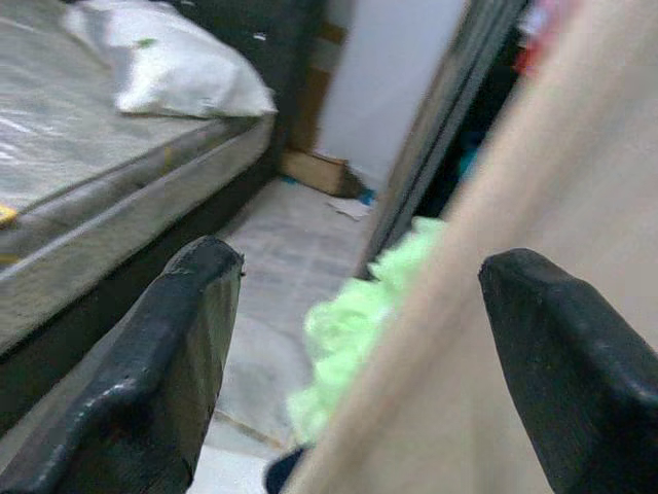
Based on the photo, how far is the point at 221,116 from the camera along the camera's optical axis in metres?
1.112

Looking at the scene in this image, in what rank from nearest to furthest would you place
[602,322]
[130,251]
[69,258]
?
1. [602,322]
2. [69,258]
3. [130,251]

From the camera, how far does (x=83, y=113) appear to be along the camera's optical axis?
35.86 inches

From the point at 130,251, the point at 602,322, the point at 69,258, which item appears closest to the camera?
the point at 602,322

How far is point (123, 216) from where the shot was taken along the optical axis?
822 mm

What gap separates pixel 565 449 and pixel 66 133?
3.215 feet

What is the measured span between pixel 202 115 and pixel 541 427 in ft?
3.620

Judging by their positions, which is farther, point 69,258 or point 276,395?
point 276,395

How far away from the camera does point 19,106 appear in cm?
85.8

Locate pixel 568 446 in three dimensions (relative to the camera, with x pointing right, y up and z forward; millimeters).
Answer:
(39, -33, 70)

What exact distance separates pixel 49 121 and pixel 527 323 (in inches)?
39.64

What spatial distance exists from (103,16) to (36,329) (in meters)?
0.859

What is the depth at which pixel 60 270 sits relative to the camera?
709mm

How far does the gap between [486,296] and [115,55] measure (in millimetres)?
1211

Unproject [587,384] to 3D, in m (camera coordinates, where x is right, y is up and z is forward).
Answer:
(0.039, -0.021, 0.063)

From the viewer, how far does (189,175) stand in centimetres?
100.4

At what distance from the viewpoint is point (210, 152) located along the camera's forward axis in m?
1.068

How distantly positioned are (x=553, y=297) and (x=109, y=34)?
129.9cm

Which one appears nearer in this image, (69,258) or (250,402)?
(69,258)

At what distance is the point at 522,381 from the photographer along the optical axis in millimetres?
85

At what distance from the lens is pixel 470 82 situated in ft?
2.874

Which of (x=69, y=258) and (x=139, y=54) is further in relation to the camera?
(x=139, y=54)

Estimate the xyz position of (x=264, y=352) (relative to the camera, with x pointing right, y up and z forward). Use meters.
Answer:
(-0.164, -0.276, 1.059)
